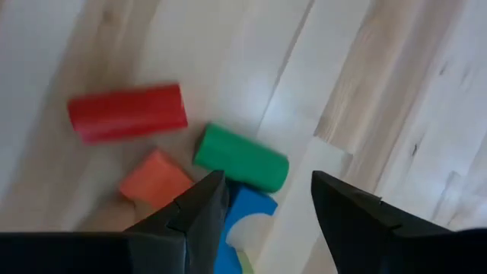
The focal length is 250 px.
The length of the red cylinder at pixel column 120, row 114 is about 59 millimetres.
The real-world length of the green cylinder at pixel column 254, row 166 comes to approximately 62 millimetres.
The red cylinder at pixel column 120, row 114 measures 27 millimetres across.
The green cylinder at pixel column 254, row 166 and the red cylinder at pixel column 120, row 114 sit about 85 millimetres from each other.
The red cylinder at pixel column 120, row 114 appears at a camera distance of 138 millimetres.
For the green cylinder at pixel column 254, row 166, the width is 27 millimetres.
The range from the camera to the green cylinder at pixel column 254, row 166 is 160 millimetres.
